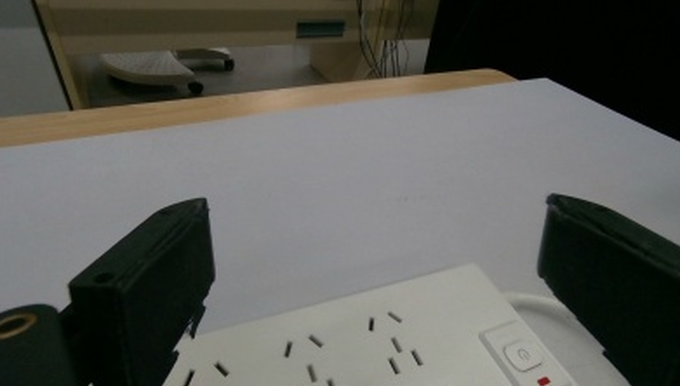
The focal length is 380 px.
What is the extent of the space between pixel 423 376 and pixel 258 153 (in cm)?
23.8

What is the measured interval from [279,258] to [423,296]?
0.10 meters

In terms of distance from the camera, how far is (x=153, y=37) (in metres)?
1.22

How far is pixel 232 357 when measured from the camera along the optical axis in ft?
0.56

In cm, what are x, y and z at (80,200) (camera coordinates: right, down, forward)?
(-18.8, 0.6, 27.0)

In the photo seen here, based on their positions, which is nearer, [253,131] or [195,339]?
[195,339]

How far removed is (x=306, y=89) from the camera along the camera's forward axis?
51.0 centimetres

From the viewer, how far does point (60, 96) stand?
1141 millimetres

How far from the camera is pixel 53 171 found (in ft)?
0.95

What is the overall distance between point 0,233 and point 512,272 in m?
0.34

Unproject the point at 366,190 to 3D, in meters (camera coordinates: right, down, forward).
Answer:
(0.022, -0.002, 0.322)

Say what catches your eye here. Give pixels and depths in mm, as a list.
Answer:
- strip (359, 343): 185 mm

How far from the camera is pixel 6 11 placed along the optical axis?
97.7 centimetres

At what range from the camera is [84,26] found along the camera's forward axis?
1117 millimetres

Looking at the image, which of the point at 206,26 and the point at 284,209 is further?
the point at 206,26

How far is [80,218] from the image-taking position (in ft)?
0.84

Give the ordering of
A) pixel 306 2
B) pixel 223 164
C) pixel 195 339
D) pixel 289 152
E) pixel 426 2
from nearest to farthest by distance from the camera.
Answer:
1. pixel 195 339
2. pixel 223 164
3. pixel 289 152
4. pixel 306 2
5. pixel 426 2

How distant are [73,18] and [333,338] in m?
1.33
